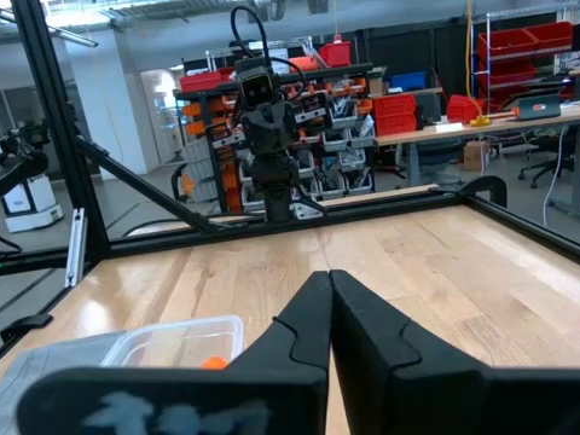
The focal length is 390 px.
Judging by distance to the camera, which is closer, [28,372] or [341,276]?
[341,276]

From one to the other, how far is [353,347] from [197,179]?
9.011 ft

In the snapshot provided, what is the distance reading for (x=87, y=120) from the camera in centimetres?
494.9

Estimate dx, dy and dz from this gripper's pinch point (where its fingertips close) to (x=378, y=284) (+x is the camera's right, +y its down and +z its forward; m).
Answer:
(0.105, 0.068, 0.399)

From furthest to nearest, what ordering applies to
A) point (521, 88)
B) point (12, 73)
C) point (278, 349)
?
point (12, 73) → point (521, 88) → point (278, 349)

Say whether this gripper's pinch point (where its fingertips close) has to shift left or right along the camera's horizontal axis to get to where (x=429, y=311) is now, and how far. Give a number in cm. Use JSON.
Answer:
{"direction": "right", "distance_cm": 14.5}

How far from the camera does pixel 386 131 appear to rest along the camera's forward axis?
7.734ft

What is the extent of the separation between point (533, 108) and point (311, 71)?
4.178 feet

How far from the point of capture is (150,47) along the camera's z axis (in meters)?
4.817

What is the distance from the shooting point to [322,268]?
0.581 m

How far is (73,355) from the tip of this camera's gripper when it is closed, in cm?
41.5

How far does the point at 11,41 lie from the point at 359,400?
5.687 meters

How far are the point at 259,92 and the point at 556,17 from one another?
4914mm

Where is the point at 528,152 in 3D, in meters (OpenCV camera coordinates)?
(2.396, -0.649, 3.916)

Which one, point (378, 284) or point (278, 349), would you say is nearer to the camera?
point (278, 349)

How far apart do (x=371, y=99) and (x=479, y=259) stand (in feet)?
6.105

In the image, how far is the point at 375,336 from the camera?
0.067 meters

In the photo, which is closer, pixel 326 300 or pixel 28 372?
pixel 326 300

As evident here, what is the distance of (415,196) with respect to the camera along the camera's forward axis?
0.801 meters

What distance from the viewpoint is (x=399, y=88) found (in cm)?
358.6

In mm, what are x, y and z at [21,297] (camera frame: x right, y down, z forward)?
(-1925, 575, 2775)

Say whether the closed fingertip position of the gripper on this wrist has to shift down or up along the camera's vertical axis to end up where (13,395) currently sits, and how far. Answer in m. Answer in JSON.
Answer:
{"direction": "down", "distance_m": 0.153}

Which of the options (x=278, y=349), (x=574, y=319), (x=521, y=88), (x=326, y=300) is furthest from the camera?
(x=521, y=88)

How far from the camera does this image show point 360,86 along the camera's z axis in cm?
214.6

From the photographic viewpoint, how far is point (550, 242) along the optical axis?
53.3cm

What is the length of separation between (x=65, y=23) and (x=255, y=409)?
5.804 metres

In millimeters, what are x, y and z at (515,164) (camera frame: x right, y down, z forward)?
(2183, -509, 3782)
